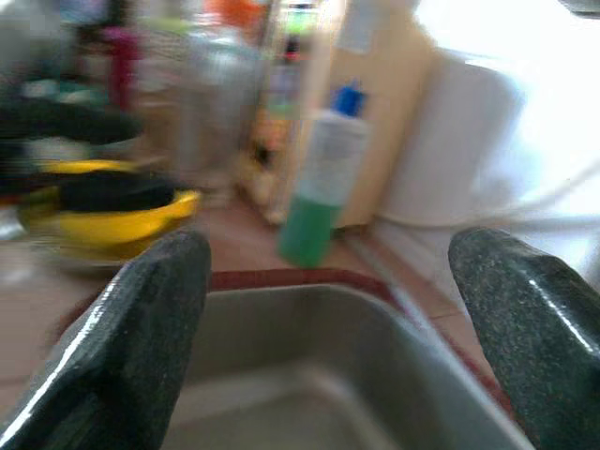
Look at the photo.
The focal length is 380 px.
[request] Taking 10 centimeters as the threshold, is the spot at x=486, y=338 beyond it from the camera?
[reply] No.
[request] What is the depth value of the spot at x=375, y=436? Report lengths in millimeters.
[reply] 421 millimeters.
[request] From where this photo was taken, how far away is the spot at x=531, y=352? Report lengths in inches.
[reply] 2.7 inches.
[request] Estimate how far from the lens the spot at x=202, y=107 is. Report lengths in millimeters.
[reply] 452 millimeters.
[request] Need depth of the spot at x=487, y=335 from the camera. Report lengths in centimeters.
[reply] 8.3 centimeters.
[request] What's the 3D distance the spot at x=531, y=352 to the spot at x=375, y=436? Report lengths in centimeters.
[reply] 41.5 centimeters.
